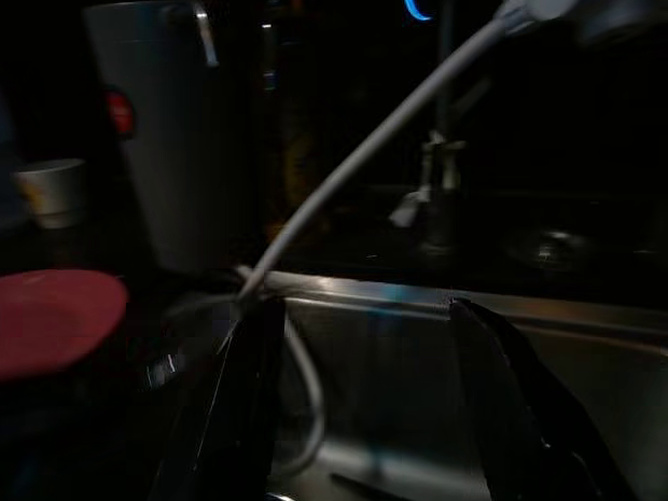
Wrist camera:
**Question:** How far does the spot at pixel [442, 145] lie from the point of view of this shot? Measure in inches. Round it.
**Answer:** Looks like 14 inches.

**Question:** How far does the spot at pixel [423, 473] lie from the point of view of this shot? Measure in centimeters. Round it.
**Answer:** Roughly 45 centimeters.

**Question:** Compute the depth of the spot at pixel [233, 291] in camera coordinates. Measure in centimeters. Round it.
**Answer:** Somewhere near 46 centimeters.

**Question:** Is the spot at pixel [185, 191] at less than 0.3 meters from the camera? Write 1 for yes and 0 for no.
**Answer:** 0

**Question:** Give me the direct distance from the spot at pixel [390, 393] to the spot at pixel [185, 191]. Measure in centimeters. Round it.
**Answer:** Just about 28 centimeters.

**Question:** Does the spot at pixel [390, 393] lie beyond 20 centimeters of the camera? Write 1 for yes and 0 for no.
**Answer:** 1

